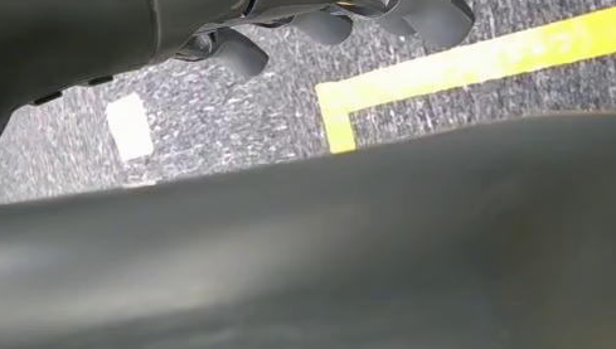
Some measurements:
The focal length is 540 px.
Straight-line distance, the spot at pixel (471, 53) to the spot at pixel (218, 102)? Use centimetres. Answer in JSON. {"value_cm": 44.5}
Depth check: which is nearer the camera, the spot at pixel (207, 100) or the spot at pixel (493, 6)? Answer in JSON. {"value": "spot at pixel (493, 6)"}
Depth of the spot at pixel (250, 146) from the viewer? Use centimetres. Answer in JSON. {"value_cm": 89.8}
